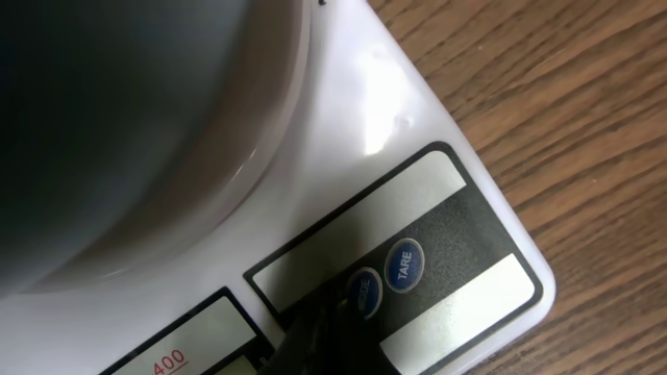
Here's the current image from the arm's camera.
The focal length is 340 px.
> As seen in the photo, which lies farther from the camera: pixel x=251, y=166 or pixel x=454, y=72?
pixel x=454, y=72
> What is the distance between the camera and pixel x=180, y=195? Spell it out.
ninety-four millimetres
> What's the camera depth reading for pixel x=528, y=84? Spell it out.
one hundred twelve millimetres
